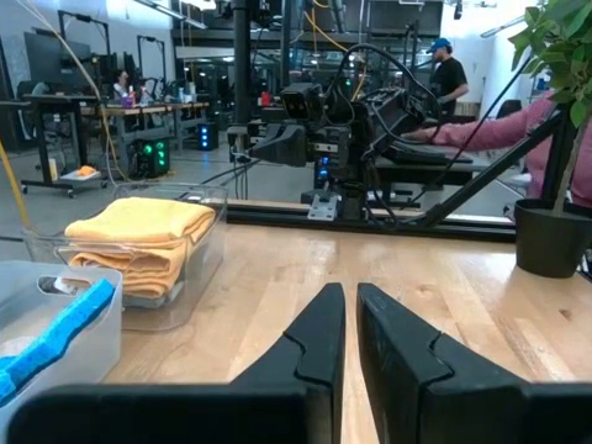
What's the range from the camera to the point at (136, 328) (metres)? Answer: 0.43 meters
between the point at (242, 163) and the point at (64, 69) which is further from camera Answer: the point at (64, 69)
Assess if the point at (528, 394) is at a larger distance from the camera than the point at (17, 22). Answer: no
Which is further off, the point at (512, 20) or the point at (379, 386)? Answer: the point at (512, 20)
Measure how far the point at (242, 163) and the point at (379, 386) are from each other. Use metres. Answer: 1.26 meters
